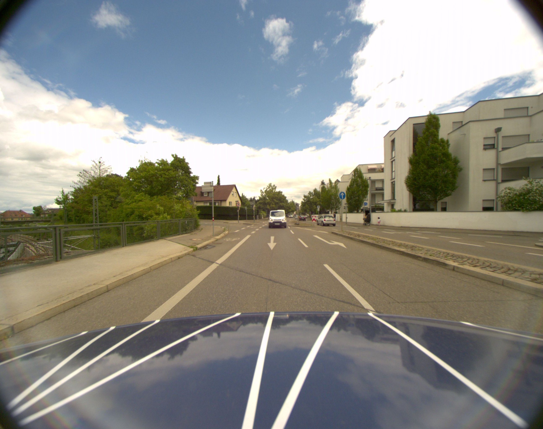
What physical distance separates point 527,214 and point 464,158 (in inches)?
280

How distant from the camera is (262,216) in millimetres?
65091

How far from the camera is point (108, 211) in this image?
3034cm

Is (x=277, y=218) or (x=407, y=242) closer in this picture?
(x=407, y=242)

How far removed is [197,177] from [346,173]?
137 ft

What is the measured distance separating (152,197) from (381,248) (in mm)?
26987

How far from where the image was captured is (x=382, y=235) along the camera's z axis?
1350cm

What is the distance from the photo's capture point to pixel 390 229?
62.9 ft

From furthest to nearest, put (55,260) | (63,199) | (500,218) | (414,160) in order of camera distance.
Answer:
(63,199), (414,160), (500,218), (55,260)

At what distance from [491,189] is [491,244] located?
483 inches

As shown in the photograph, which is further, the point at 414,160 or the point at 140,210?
the point at 414,160

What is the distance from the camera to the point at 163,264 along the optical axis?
628 centimetres

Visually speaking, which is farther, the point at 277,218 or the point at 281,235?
the point at 277,218

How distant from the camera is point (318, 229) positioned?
739 inches

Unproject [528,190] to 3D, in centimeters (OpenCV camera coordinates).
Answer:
(1871, -190, 1394)

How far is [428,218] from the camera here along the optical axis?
61.5 feet

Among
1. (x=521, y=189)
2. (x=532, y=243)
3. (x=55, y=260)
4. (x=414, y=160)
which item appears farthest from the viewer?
(x=414, y=160)

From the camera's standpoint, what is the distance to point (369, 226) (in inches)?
924

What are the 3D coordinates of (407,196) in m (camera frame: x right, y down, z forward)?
(15.72, -2.38, 22.21)

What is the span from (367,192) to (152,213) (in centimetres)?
3386

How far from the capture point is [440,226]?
1804 centimetres

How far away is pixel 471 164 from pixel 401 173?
20.6 ft

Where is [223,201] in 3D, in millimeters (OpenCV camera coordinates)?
(-12547, -3925, 48691)
